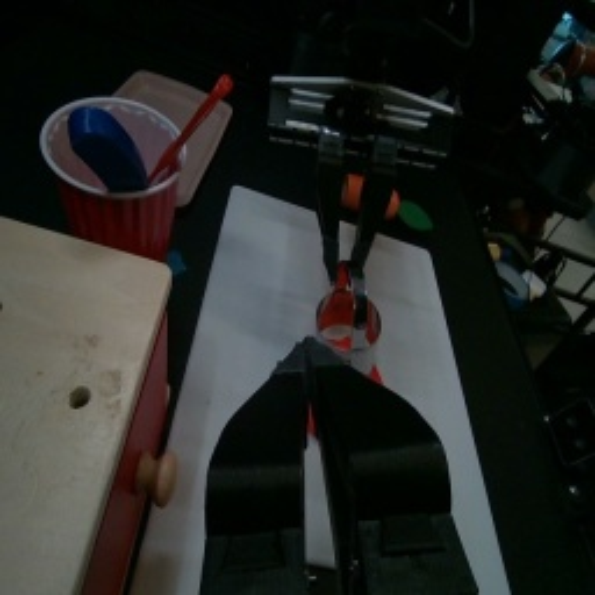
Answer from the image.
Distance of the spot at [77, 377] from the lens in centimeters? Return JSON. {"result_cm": 16.0}
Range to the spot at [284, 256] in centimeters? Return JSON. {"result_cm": 39.7}
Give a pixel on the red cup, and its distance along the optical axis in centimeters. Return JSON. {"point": [119, 219], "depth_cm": 24.7}
